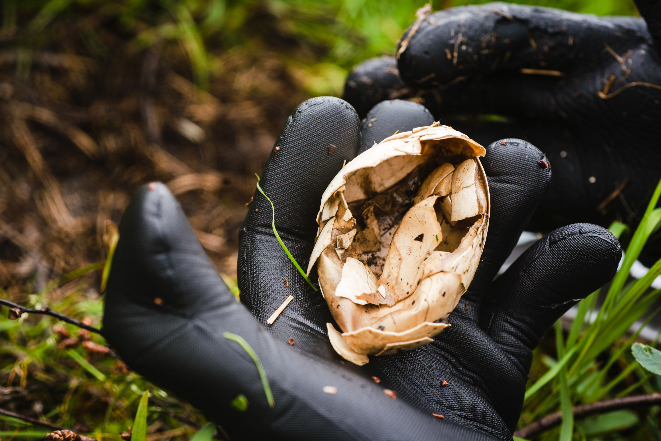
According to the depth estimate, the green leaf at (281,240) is 13.9 centimetres from the camera.
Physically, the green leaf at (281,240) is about 3.8 centimetres in length.
